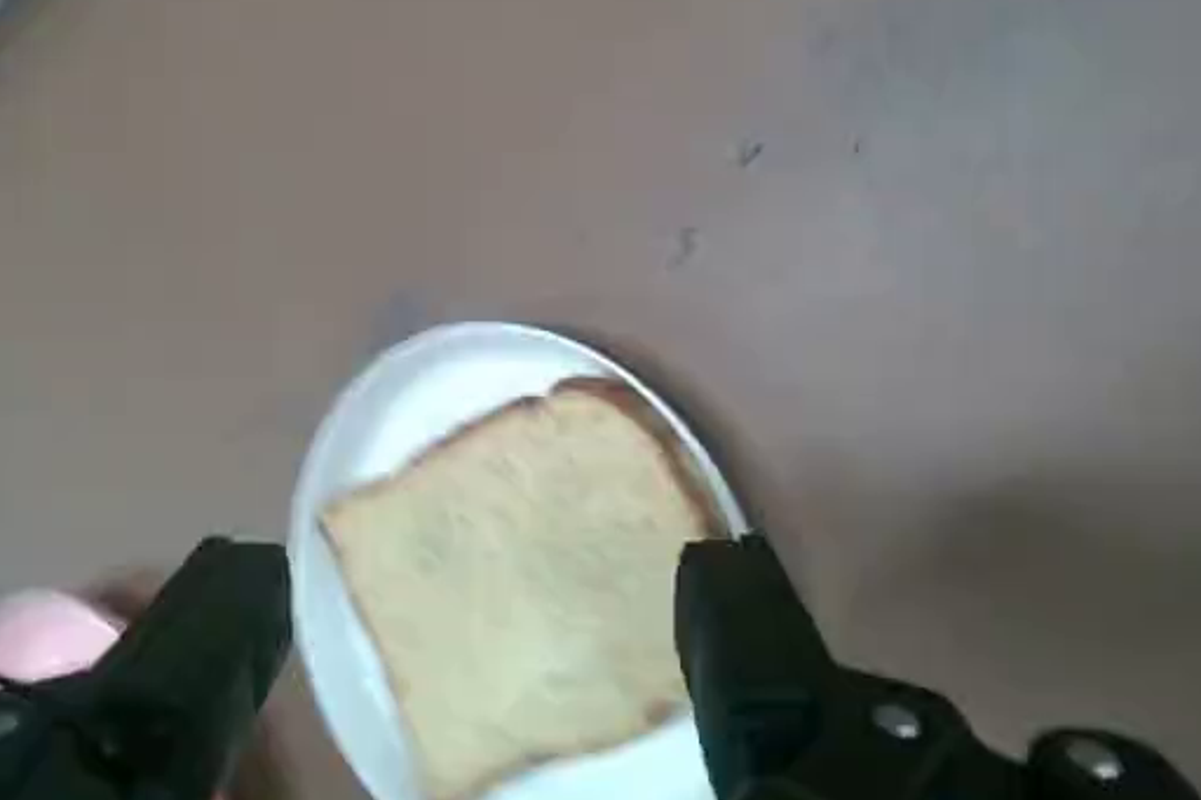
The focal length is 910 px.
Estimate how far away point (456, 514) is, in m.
0.303
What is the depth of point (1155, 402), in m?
0.219
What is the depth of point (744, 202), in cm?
27.6
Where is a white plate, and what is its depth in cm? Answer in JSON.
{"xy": [458, 371], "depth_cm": 32.1}
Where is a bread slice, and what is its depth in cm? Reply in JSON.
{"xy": [510, 559], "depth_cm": 29.2}
